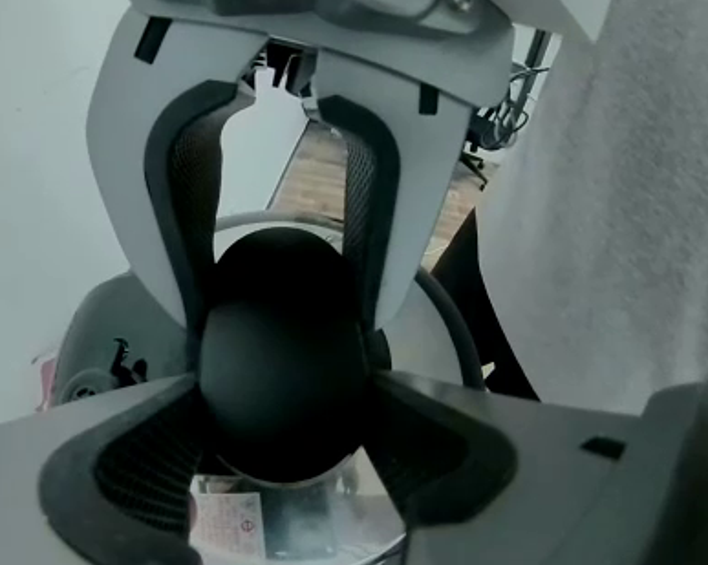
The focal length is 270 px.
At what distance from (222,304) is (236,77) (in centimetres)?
7.9

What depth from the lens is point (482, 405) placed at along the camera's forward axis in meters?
0.070

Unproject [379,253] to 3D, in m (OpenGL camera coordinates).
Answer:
(0.010, 0.011, -0.110)

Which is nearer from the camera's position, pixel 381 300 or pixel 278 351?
pixel 278 351

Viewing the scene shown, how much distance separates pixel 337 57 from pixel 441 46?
0.034 metres

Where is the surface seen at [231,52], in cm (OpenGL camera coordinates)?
(-3.4, 7.0, -6.0)

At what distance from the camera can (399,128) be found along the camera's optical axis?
86mm

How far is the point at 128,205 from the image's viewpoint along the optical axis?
76 mm

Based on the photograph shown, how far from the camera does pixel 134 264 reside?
0.087 metres

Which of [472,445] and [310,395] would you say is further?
[310,395]

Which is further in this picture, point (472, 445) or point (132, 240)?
point (132, 240)

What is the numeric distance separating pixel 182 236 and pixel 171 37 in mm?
72

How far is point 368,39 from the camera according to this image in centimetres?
6.5

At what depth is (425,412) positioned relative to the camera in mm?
75

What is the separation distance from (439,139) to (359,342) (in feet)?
0.250

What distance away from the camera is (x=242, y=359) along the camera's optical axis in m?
0.084

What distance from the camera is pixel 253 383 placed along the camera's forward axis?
3.20 inches

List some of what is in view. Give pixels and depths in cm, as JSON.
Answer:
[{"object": "lid knob", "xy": [278, 361], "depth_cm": 8.6}]
